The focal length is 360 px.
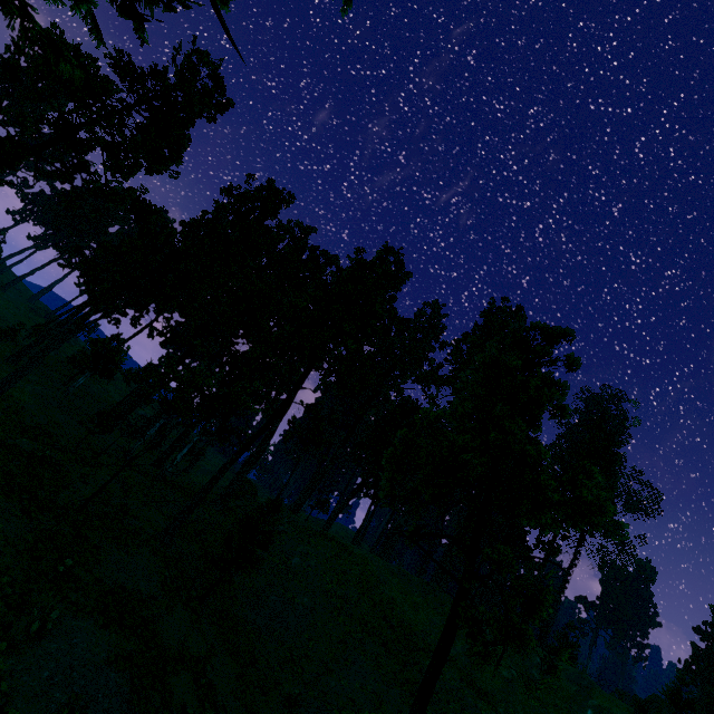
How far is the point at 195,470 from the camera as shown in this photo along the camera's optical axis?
209ft

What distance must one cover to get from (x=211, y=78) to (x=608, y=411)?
300 ft

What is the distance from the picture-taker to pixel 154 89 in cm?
3441

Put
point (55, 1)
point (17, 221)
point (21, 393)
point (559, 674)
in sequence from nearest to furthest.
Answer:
1. point (559, 674)
2. point (55, 1)
3. point (21, 393)
4. point (17, 221)

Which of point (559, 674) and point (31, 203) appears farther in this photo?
point (31, 203)

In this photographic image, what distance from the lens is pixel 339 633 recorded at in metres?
24.5

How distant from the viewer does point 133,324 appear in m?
64.3

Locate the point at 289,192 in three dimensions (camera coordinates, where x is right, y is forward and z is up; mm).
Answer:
(-7007, 37062, 17083)

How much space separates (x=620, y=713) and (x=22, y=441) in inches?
1949

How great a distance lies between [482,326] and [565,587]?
51199 millimetres

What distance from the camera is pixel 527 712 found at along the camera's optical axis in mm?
27891

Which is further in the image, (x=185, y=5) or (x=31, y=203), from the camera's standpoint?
(x=31, y=203)

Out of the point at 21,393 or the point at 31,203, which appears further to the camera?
the point at 31,203

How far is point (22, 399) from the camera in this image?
28.9 metres

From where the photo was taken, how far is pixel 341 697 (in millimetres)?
19578

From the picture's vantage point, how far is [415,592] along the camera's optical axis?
115 feet

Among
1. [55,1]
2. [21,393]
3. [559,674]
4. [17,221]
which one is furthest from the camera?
[17,221]

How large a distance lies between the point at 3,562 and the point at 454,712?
1069 inches

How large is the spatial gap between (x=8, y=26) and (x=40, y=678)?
25.7 m

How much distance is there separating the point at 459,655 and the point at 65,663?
30.7 meters

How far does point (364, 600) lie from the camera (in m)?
28.6

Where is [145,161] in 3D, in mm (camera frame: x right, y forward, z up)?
(-20227, 34156, 18733)

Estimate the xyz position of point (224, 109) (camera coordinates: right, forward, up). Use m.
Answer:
(-14.07, 38.00, 26.30)
